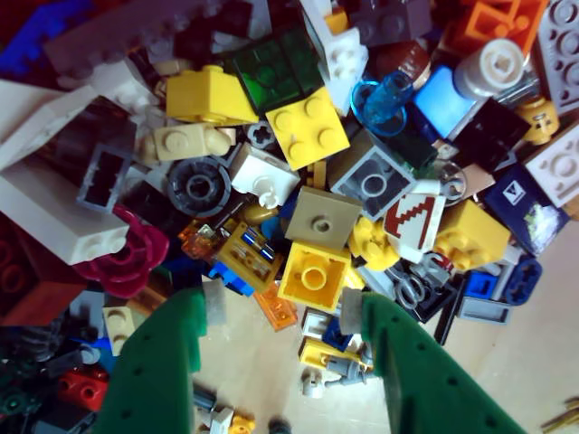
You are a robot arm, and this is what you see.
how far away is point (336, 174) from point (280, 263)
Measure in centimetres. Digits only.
3.5

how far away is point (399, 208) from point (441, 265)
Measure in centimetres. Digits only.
2.3

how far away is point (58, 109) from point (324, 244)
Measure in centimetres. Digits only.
7.8

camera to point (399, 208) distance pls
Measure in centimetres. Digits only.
9.5

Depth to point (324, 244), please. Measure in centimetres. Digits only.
9.7

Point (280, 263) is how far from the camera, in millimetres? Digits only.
104

